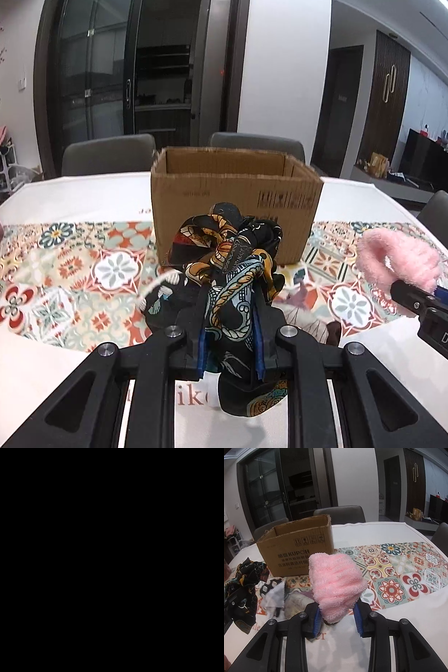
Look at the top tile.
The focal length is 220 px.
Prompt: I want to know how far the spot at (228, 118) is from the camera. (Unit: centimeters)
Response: I'd estimate 136.6 centimeters.

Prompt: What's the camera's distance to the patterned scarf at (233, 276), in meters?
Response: Depth: 0.102 meters.

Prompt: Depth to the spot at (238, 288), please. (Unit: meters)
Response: That's 0.097 meters.

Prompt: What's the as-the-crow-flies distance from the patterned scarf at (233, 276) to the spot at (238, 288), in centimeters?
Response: That's roughly 0.7 centimeters.

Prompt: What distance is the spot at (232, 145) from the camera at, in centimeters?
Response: Its depth is about 75.3 centimeters.

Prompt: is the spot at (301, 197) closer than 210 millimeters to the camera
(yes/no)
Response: No.

